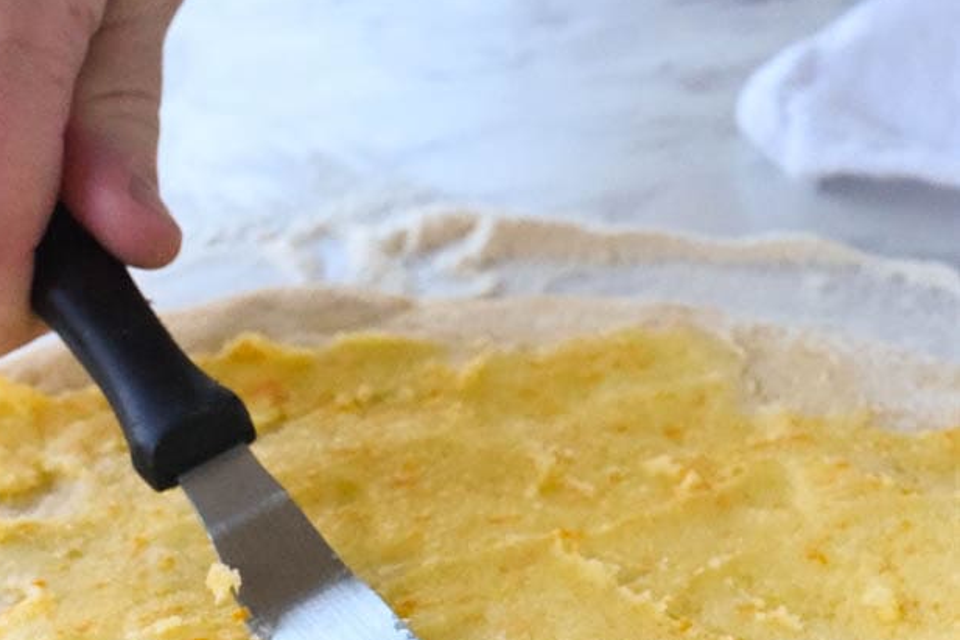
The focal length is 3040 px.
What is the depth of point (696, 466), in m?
0.505
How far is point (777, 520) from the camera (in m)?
0.490
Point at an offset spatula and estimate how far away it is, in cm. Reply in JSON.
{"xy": [347, 637], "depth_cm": 46.2}
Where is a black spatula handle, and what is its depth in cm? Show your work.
Position in the image: (133, 355)
Endpoints: (45, 232), (209, 460)
Size in the image = √((209 - 45)² + (460 - 232)²) = 281 px
True size ≈ 4.3 cm
Depth = focal length · true size / size in the image = 3040 · 4.3 / 281 = 46.5 cm
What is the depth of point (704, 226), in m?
0.594
